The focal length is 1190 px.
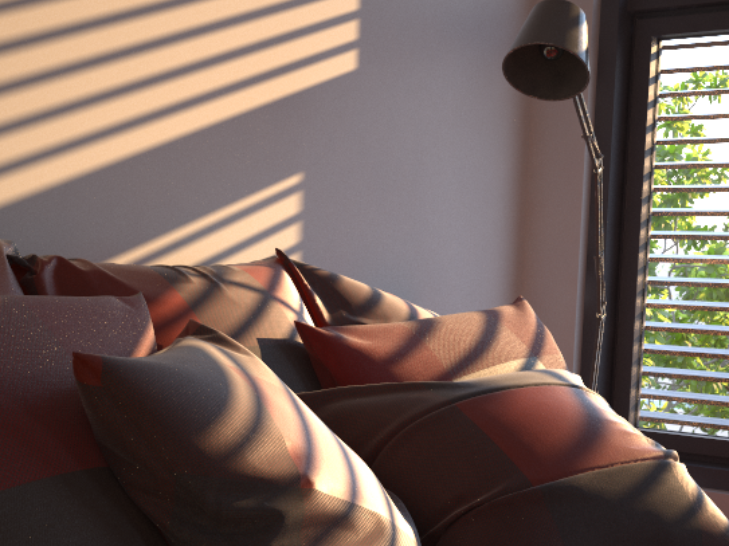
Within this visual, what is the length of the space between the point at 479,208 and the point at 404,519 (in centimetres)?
185

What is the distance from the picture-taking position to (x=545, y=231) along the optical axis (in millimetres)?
3651

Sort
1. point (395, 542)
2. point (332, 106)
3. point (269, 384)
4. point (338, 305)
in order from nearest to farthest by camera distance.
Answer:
point (395, 542) → point (269, 384) → point (338, 305) → point (332, 106)

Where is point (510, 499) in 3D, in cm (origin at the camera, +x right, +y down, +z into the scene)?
(22, 34, 176)

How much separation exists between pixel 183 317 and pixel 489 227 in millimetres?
1640

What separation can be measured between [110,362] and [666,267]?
2.50m

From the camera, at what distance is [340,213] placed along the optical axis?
2949 mm

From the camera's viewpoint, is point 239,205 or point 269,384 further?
point 239,205

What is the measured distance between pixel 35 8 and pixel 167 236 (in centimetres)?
52

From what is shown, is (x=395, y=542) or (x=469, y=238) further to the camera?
(x=469, y=238)

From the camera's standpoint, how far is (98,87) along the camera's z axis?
2.34 meters

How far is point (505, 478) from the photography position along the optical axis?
1808mm

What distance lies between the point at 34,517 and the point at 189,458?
0.65 ft

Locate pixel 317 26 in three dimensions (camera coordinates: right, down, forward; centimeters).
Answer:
(-11, -57, 286)

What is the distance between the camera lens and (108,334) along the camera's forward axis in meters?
1.73

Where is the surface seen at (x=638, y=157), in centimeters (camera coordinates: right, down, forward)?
(82, -34, 362)

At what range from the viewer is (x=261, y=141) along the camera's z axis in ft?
8.89

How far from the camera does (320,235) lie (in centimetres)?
289

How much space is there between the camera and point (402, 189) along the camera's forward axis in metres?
3.16

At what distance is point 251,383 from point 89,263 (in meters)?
0.50

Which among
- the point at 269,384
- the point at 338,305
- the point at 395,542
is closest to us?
the point at 395,542

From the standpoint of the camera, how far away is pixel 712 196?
3522 mm

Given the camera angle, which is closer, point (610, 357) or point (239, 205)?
point (239, 205)
